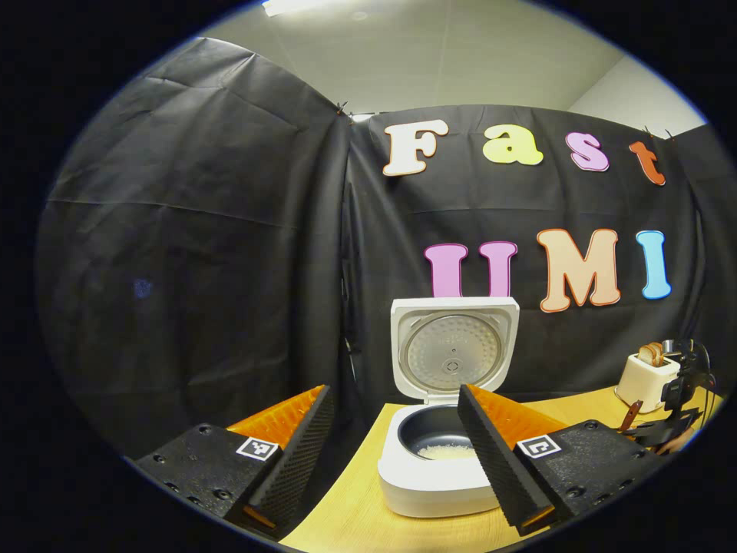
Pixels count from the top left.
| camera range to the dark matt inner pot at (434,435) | 40.6 centimeters |
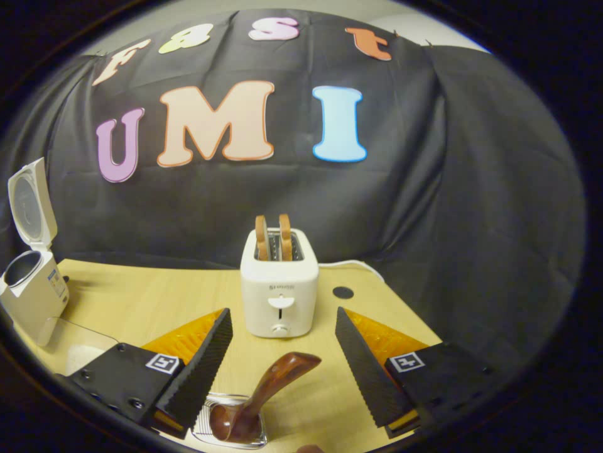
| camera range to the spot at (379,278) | 54.0 centimeters |
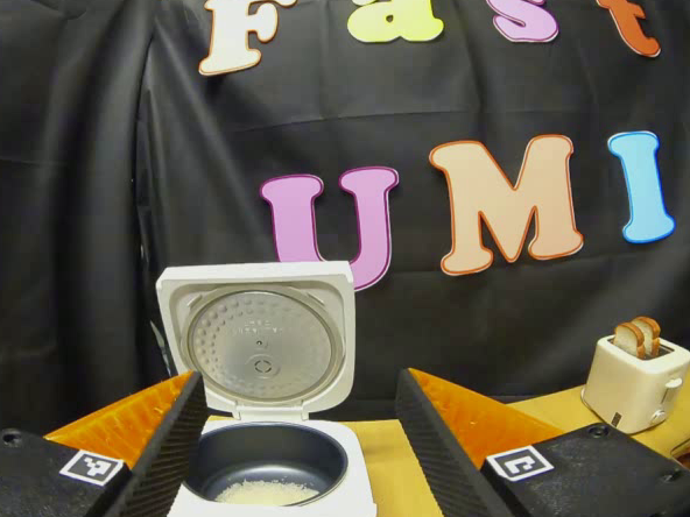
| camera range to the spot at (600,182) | 67.5 centimeters |
